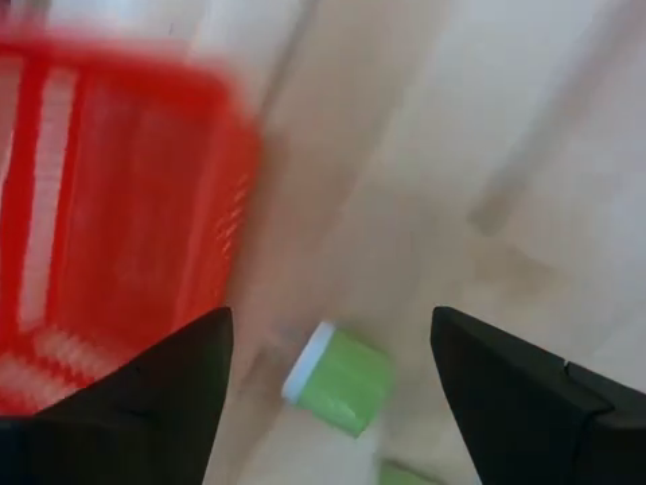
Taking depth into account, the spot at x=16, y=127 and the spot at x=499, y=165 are 19.1 cm apart.
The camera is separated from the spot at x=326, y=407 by 16.0 cm.
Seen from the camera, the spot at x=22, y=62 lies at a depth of 15.9 cm.
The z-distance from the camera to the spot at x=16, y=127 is 17.1 cm.
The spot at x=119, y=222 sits 20.2 cm from the camera.
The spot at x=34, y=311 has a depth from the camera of 20.4 cm.
